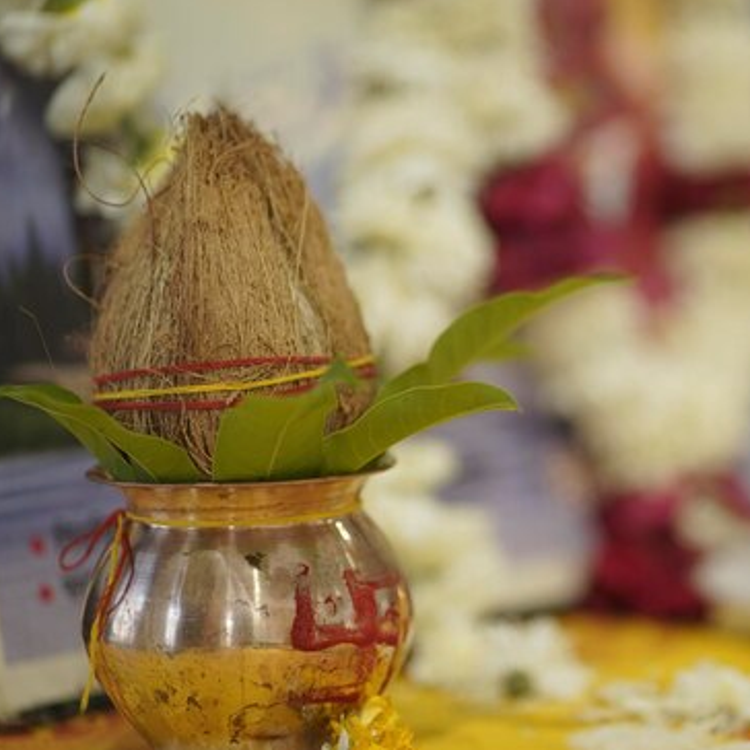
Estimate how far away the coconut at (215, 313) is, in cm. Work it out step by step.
Opposite edges: (203, 113), (366, 374)
Actual span ≈ 10.7 cm
Span in the image = √((366 - 203)² + (374 - 113)²) = 308 px
Focal length ≈ 3170 px
Distance = focal length × actual span / span in the image = 3170 × 10.7 / 308 = 110.1 cm
